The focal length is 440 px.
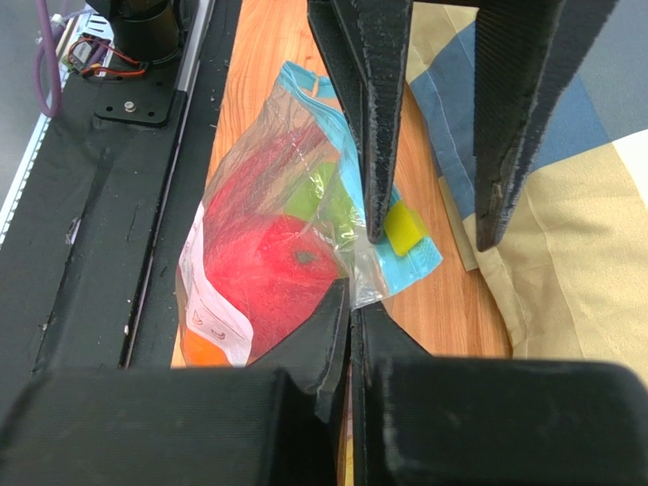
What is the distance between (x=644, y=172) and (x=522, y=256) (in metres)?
0.11

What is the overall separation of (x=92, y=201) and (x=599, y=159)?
0.44 metres

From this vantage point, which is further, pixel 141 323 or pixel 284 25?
pixel 284 25

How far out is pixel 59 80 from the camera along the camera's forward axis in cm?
43.1

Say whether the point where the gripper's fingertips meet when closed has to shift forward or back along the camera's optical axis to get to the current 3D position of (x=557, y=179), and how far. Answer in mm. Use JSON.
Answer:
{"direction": "forward", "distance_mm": 189}

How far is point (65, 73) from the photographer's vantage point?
1.515 ft

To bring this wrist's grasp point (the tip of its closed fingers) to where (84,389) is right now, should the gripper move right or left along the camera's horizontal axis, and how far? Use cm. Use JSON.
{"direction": "left", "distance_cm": 2.7}

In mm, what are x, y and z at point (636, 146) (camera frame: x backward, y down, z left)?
(-321, -75, -243)

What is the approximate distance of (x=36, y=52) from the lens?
467mm

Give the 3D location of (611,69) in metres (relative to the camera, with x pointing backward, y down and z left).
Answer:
(-0.338, -0.142, -0.236)

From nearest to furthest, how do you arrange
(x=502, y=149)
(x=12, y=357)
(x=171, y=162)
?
1. (x=502, y=149)
2. (x=12, y=357)
3. (x=171, y=162)

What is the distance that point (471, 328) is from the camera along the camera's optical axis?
1.318 ft

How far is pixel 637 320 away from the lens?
0.962 ft

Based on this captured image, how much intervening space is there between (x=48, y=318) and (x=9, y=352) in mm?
35

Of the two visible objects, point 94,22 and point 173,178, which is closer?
point 173,178

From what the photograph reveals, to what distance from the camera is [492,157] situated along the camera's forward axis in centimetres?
11.0

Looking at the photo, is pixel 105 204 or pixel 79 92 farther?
pixel 79 92

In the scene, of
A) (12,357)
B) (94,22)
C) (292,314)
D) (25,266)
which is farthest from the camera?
(94,22)

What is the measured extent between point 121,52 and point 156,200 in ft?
0.55

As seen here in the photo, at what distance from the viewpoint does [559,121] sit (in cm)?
34.6

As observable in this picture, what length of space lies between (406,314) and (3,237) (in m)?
0.36

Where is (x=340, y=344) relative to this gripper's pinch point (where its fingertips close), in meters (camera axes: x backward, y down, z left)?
(0.056, 0.005, 0.005)

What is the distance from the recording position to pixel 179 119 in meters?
0.46

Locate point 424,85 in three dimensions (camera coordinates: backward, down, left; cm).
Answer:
(-44.6, -16.4, -10.6)

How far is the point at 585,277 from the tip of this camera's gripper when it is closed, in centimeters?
25.2

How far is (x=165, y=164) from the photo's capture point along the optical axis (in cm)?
43.8

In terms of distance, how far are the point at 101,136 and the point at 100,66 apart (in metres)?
0.09
